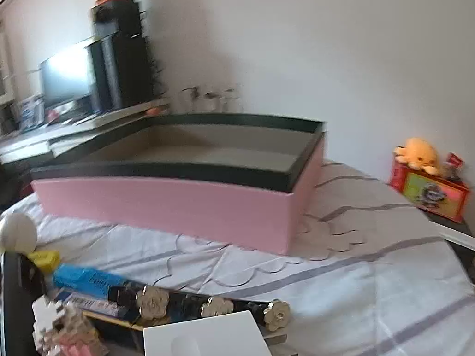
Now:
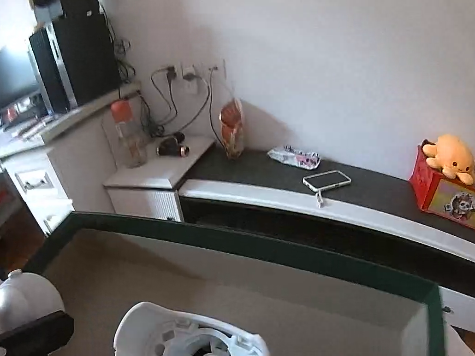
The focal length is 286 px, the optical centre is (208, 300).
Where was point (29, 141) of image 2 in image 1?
[79, 126]
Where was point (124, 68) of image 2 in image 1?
[157, 85]
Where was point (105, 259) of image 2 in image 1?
[161, 142]
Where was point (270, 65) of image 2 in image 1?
[274, 88]
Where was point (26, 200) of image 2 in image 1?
hidden
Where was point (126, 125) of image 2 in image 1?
hidden
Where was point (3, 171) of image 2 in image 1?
[50, 151]
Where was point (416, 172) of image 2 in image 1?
[393, 174]
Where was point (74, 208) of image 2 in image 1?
hidden
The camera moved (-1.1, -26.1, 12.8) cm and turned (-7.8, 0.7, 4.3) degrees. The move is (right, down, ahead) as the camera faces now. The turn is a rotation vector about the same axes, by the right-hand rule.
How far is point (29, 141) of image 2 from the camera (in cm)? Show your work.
In image 1: (79, 126)
Lens distortion: too large to triangulate
Depth by eye ≈ 63.4 cm
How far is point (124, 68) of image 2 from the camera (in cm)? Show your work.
In image 1: (157, 85)
Lens distortion: too large to triangulate
Depth by eye ≈ 82.7 cm
